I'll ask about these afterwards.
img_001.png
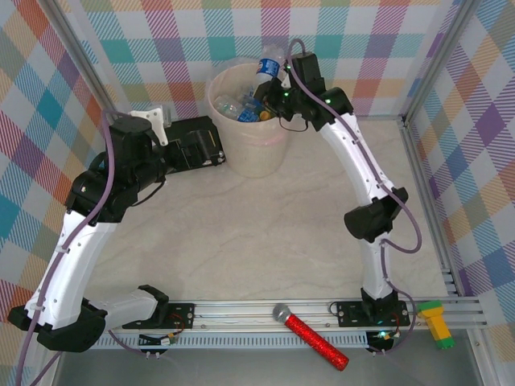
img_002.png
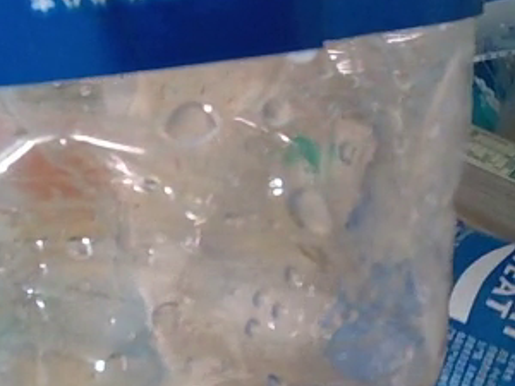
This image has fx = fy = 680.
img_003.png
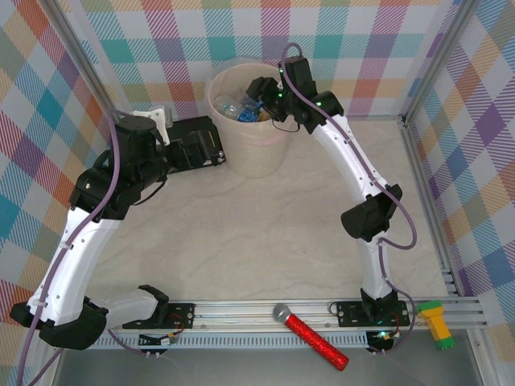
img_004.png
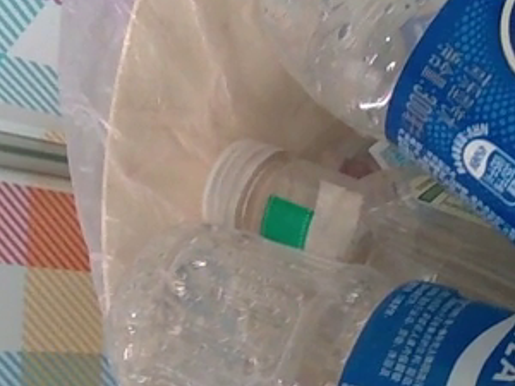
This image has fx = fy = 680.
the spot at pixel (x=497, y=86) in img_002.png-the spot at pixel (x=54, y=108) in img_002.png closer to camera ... the spot at pixel (x=54, y=108) in img_002.png
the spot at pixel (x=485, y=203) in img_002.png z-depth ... 21.7cm
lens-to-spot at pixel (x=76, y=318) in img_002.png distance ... 5.4cm
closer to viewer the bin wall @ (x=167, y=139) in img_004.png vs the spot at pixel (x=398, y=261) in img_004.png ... the spot at pixel (x=398, y=261) in img_004.png
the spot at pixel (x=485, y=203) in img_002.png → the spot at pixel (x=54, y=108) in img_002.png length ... 18.9cm
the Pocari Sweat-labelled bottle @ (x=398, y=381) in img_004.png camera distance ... 14.7cm
